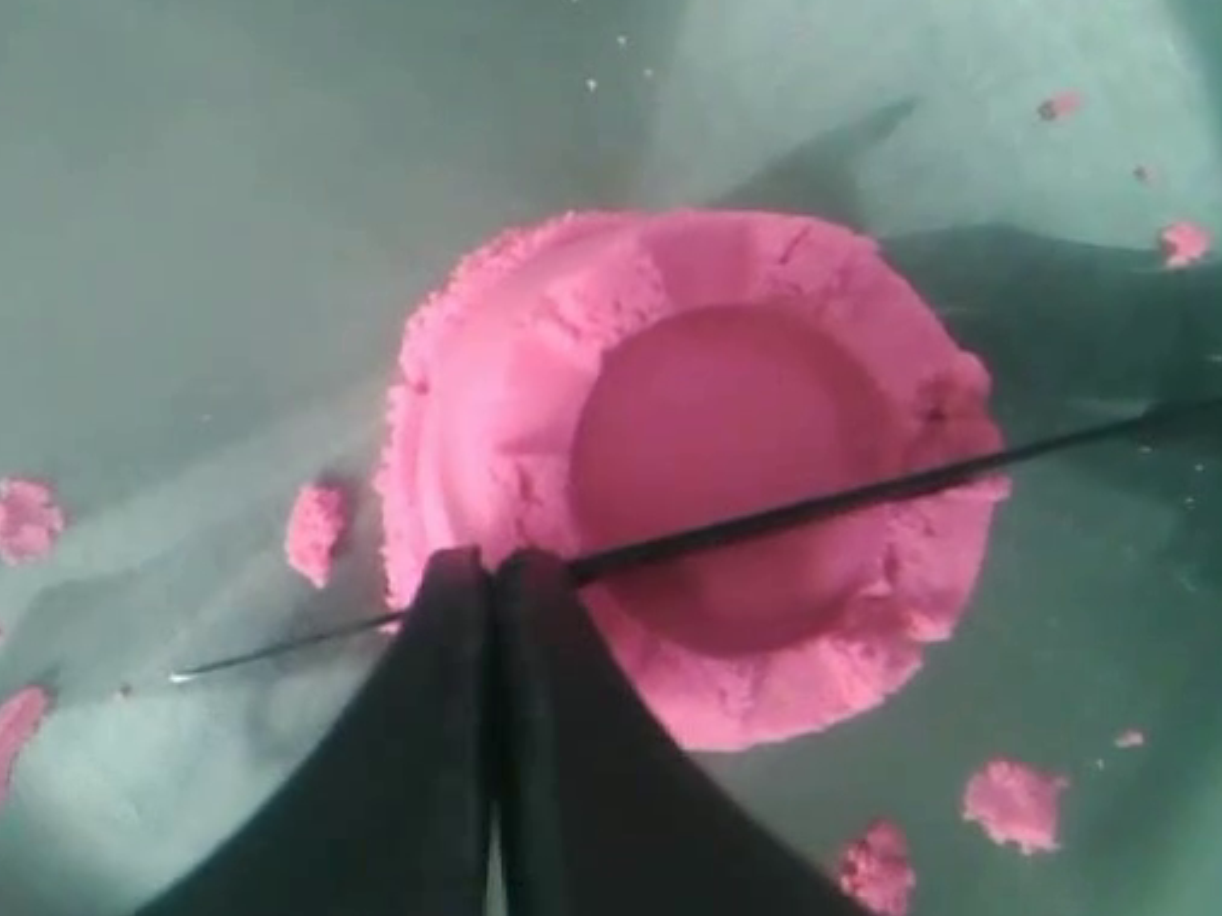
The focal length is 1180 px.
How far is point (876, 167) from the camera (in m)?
0.181
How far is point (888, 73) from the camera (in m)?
0.184
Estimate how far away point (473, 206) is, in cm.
16.8
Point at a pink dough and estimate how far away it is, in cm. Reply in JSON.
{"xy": [1015, 799], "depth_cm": 17.1}
